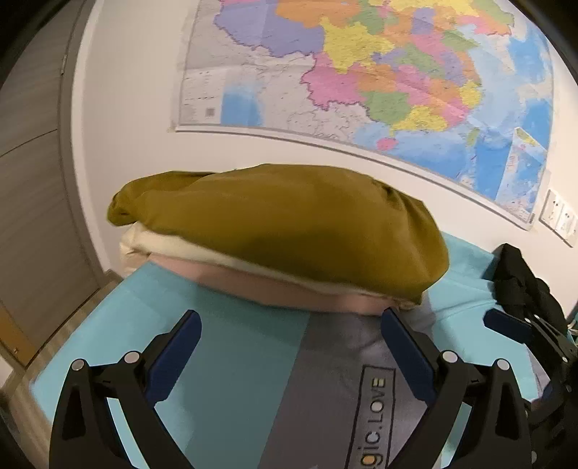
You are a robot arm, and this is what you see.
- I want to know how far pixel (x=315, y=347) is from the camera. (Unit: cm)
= 21.1
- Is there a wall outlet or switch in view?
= Yes, at the right edge.
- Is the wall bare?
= No, a large colourful map hangs on it.
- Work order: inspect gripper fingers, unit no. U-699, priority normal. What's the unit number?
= U-699
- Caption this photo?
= Folded fabric stack beneath a wall map
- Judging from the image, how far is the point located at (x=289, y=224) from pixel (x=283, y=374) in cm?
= 14.4
